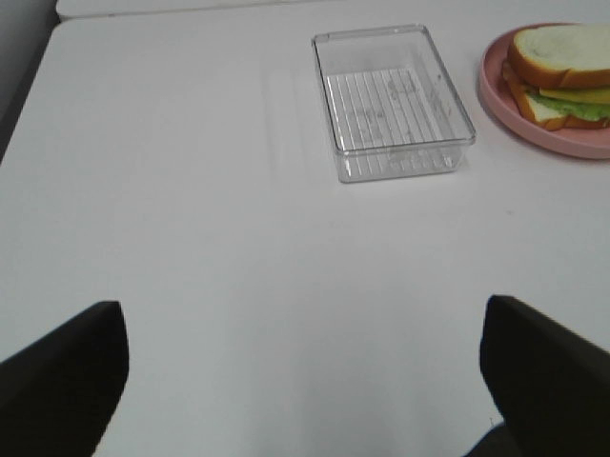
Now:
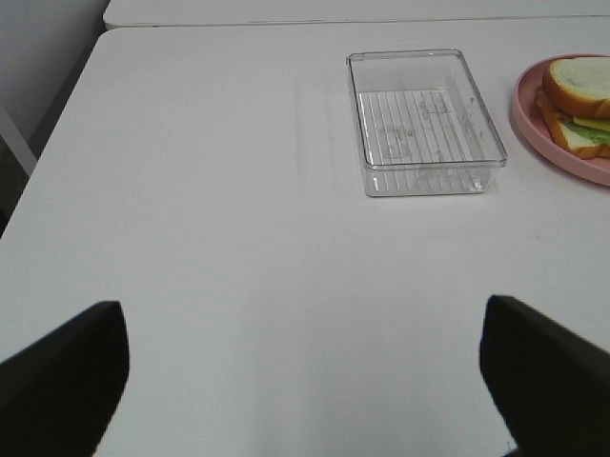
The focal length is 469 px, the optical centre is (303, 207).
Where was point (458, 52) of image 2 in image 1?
[424, 28]
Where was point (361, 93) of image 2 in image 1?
[329, 76]
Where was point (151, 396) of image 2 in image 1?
[135, 402]
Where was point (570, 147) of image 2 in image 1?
[537, 119]
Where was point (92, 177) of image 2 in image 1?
[57, 181]
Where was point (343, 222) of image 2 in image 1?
[318, 210]
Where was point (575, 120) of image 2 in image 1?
[541, 92]
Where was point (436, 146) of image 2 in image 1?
[406, 126]
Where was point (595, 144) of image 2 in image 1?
[561, 115]
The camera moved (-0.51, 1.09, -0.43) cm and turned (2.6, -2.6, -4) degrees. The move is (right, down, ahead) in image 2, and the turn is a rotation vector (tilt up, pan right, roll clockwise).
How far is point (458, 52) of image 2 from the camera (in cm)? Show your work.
Same point in image 1: (424, 28)
Lens distortion: small
With the camera's turn undone = (424, 28) rotated by (-2.6, 2.6, 4) degrees = (456, 59)
Disparity in y = 59 − 52 = 7 px, too small to triangulate
Depth ≈ 51.8 cm
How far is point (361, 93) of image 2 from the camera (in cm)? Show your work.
Same point in image 1: (329, 76)
Lens distortion: small
With the camera's turn undone = (329, 76) rotated by (-2.6, 2.6, 4) degrees = (358, 101)
Disparity in y = 101 − 93 = 8 px, too small to triangulate
Depth ≈ 58.4 cm
